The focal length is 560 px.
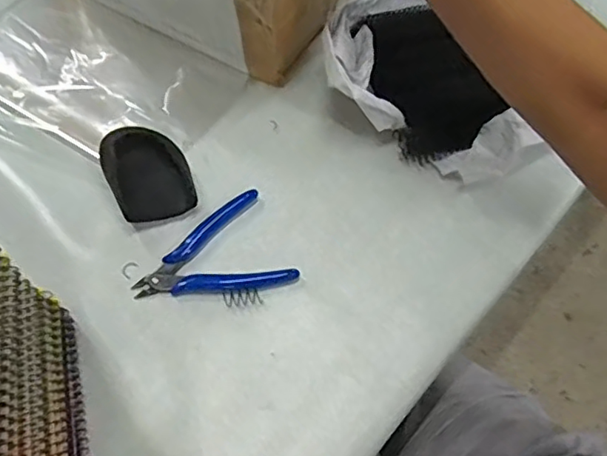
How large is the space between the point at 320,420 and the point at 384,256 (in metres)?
0.14

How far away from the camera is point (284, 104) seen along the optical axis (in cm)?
53.0

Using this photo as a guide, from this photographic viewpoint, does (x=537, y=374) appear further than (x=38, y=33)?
Yes

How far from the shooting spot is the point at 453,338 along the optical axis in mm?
426

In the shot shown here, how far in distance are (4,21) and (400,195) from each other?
1.446 ft

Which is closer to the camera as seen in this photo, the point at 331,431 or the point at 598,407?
the point at 331,431

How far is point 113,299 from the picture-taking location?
42.9cm

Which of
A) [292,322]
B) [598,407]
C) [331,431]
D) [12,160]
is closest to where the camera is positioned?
[331,431]

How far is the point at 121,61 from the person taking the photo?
558mm

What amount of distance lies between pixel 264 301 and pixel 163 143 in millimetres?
162

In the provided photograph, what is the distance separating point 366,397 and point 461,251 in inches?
5.77

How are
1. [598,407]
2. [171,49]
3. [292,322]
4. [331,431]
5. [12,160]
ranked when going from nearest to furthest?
1. [331,431]
2. [292,322]
3. [12,160]
4. [171,49]
5. [598,407]

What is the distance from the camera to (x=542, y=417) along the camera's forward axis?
609 millimetres

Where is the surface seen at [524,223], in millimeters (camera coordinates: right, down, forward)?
(187, -3, 478)

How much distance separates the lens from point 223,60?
1.789 feet

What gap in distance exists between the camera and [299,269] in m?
0.45

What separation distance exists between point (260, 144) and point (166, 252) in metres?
0.13

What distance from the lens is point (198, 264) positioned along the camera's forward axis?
446mm

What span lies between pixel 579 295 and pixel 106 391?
4.144 ft

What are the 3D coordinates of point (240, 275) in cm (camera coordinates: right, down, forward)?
(-4.9, 3.7, 43.8)

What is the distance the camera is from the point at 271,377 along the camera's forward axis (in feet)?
1.34

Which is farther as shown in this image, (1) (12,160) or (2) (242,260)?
(1) (12,160)

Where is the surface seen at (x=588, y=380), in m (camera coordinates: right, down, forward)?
(0.661, 0.354, 1.306)
